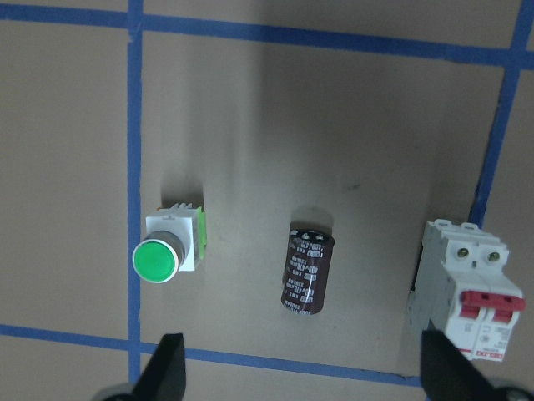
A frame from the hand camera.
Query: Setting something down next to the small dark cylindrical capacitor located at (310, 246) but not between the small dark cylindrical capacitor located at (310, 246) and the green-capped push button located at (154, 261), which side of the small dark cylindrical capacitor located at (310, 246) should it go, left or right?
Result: right
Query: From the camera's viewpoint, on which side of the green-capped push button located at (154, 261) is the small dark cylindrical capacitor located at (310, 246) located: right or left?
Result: right
